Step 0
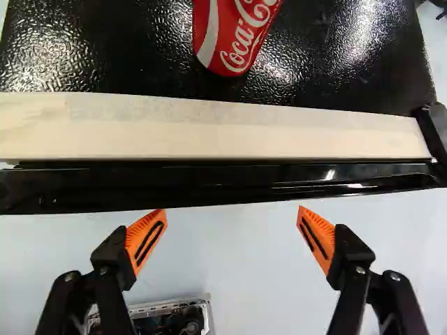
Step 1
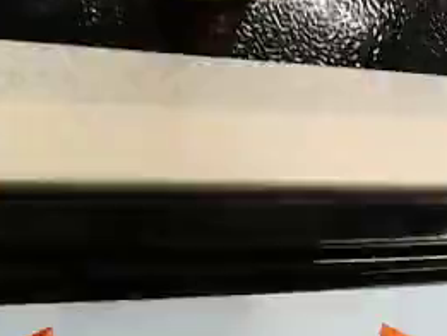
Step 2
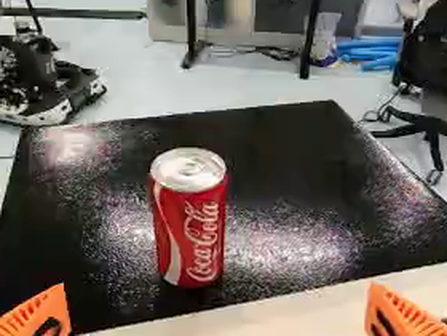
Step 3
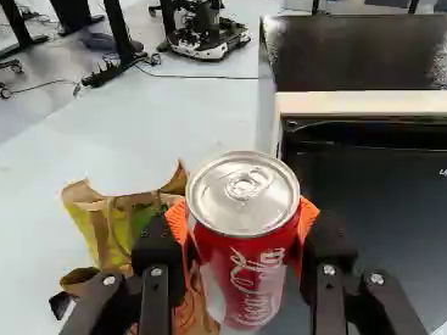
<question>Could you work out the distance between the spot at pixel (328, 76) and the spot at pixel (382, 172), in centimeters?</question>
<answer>approximately 16.0 centimeters</answer>
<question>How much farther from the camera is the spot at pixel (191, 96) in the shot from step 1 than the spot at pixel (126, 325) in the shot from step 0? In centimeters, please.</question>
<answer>8.5 centimeters</answer>
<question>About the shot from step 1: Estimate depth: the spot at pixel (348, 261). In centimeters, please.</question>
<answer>approximately 16.7 centimeters</answer>
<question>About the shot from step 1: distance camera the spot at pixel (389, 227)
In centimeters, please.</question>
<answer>approximately 17.0 centimeters</answer>
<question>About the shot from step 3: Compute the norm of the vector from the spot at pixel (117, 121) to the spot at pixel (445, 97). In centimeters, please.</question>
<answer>approximately 168.4 centimeters</answer>
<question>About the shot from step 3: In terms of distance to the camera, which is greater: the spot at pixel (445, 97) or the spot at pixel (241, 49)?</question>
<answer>the spot at pixel (241, 49)</answer>
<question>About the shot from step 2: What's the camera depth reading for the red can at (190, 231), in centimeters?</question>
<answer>approximately 27.2 centimeters</answer>
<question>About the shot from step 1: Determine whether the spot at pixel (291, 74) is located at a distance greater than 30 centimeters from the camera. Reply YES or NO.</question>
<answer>NO</answer>
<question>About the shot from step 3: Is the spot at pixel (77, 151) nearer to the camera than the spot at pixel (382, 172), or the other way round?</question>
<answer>the spot at pixel (382, 172)</answer>
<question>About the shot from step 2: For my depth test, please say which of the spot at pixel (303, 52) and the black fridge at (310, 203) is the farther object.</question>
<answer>the spot at pixel (303, 52)</answer>
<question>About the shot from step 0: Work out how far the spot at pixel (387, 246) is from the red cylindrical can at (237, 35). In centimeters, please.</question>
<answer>approximately 165.5 centimeters</answer>
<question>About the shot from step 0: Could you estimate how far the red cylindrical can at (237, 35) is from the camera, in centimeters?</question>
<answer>approximately 11.6 centimeters</answer>
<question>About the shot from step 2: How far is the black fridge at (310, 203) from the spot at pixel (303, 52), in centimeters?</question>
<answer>approximately 258.3 centimeters</answer>
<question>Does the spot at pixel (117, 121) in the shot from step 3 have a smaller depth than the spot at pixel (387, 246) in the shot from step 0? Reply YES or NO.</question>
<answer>NO</answer>
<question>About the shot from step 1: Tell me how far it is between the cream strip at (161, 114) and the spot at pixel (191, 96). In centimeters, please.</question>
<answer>approximately 1.3 centimeters</answer>
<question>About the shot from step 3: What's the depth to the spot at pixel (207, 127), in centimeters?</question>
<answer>approximately 167.2 centimeters</answer>
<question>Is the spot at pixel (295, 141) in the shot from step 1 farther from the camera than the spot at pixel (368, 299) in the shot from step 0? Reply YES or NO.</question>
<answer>YES</answer>
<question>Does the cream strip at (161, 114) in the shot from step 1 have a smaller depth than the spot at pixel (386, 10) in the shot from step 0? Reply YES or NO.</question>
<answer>YES</answer>
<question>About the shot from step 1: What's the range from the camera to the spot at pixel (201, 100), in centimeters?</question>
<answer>approximately 16.3 centimeters</answer>
